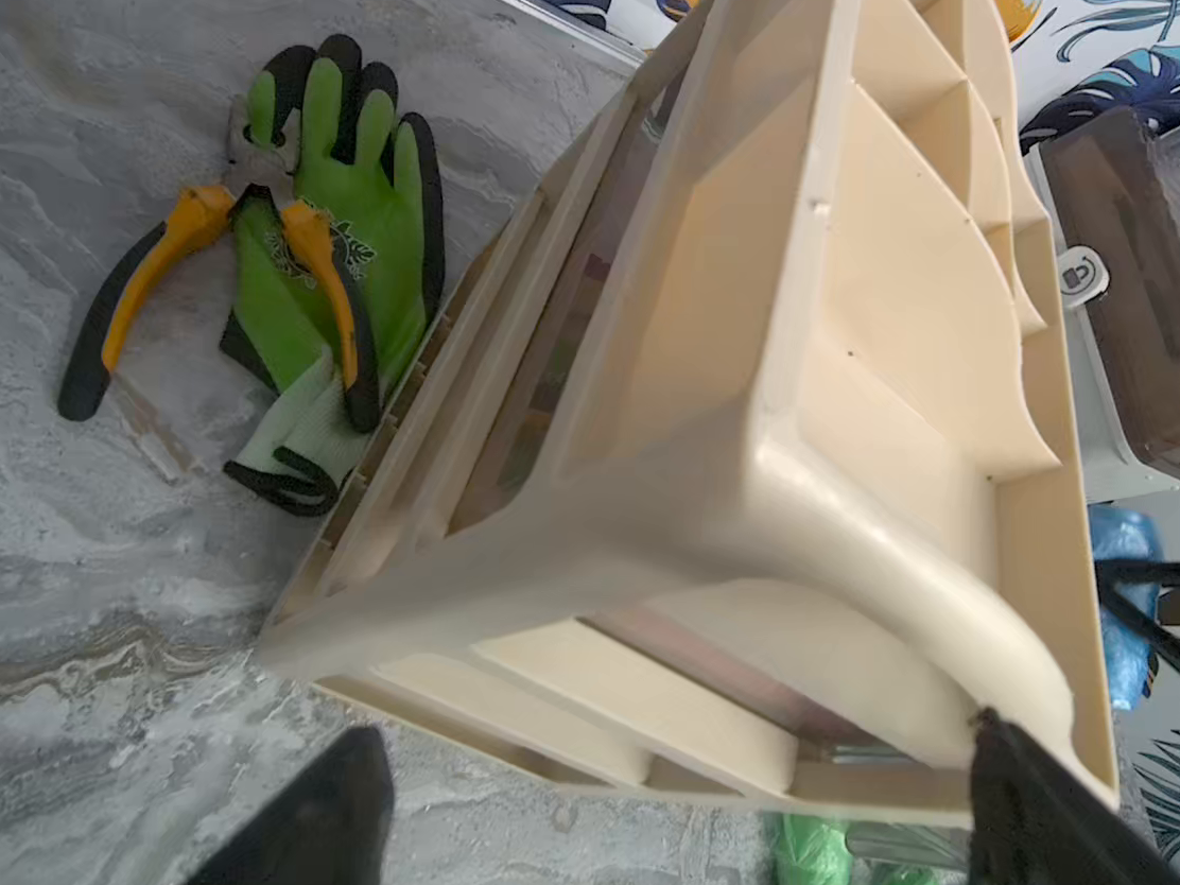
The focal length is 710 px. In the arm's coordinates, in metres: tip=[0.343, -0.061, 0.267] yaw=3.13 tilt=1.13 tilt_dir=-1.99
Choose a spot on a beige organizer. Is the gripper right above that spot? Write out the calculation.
Beige organizer: at (790, 446)
Going straight down, the gripper lands at: (254, 783)
Error right in the image ≈ -0.005 m, after correcting for the viewing angle (in raw pixels, the point is right of the landing spot)
Error up in the image ≈ 0.033 m
Image right, in the arm's axes = (cos(yaw), sin(yaw)) = (cos(3.13), sin(3.13)) = (-1.000, 0.012)
Image up, in the arm's axes = (-sin(yaw), cos(yaw)) = (-0.012, -1.000)
Move = error right · image right + error up · image up = -0.005 · (-1.000, 0.012) + 0.033 · (-0.012, -1.000) = (0.005, -0.033) m
New position = tip + move = (0.343, -0.061) + (0.005, -0.033) = (0.348, -0.094) m
Distance to move = √(0.005² + (-0.033)²) = 0.033 m
Lined up (within 0.02 m)? 0.033 ≥ 0.02, so no
